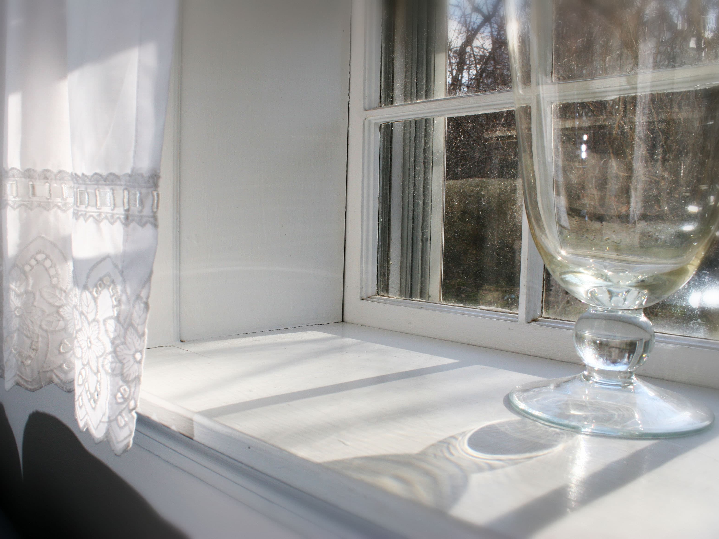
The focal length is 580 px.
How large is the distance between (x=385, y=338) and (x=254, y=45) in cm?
53

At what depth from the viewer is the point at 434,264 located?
1.00 m

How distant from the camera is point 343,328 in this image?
40.9 inches

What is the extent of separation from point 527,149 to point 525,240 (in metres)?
0.34

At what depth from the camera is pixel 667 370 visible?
2.36ft

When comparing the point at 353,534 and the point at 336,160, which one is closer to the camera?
the point at 353,534

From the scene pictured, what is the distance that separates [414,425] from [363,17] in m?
0.79

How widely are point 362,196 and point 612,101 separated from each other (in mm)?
618

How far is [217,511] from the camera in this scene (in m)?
0.59

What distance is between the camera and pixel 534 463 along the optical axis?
0.45m

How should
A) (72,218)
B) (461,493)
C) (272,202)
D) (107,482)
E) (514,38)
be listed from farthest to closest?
(272,202) > (107,482) > (72,218) > (514,38) > (461,493)

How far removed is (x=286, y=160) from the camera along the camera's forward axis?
99 centimetres

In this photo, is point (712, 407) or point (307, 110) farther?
point (307, 110)

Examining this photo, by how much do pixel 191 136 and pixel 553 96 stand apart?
1.83ft

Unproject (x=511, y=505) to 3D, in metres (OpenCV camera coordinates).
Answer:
(0.10, 0.16, 0.39)

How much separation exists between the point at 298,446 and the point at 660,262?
340 mm

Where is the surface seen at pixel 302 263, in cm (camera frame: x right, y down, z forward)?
(-10, -1, 103)

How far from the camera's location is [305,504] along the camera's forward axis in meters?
0.47

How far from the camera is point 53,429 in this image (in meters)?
0.94

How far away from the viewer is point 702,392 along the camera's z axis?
26.3 inches

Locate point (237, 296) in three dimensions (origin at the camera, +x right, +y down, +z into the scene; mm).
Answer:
(-202, 44, 947)

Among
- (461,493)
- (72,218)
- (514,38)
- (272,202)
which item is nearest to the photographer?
(461,493)

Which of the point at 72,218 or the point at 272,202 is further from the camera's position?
the point at 272,202
